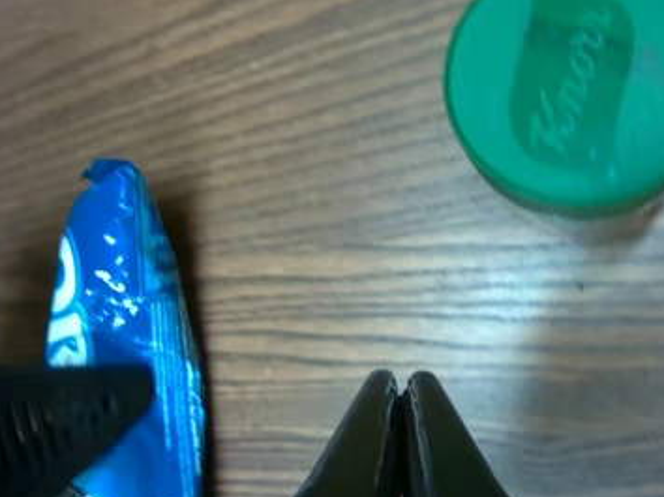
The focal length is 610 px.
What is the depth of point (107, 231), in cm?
23.1
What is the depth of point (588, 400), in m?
0.209
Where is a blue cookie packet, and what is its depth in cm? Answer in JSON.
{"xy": [117, 317], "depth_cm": 23.0}
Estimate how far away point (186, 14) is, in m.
0.284
